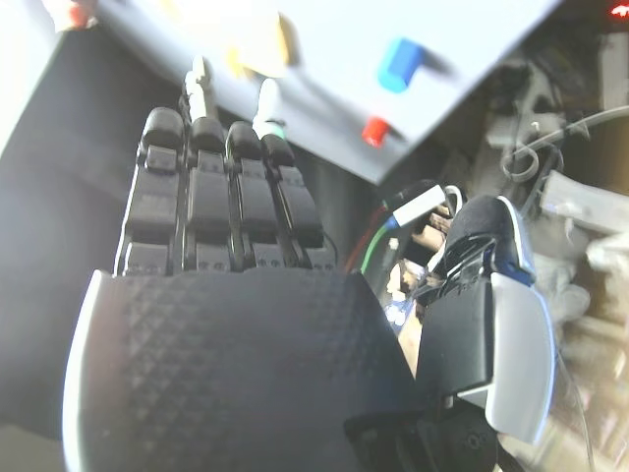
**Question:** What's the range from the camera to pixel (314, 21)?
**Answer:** Measured from the camera, pixel (314, 21) is 30.0cm away.

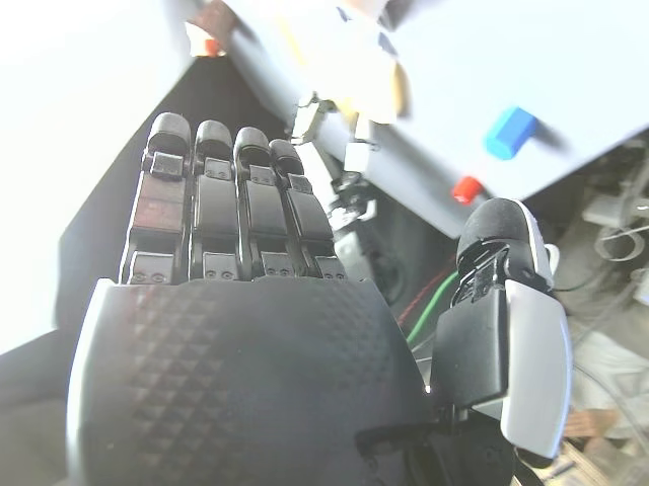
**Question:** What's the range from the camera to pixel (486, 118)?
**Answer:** Measured from the camera, pixel (486, 118) is 31.8cm away.

